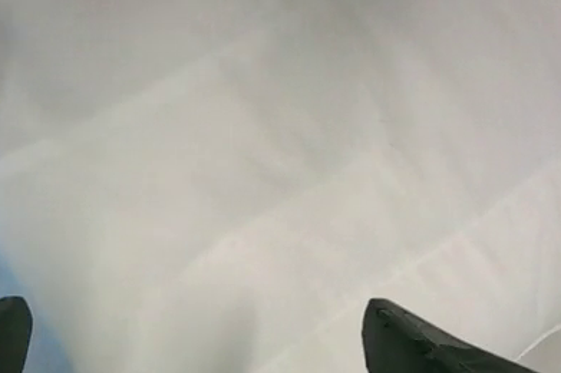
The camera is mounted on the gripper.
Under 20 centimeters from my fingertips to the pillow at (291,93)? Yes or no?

Yes

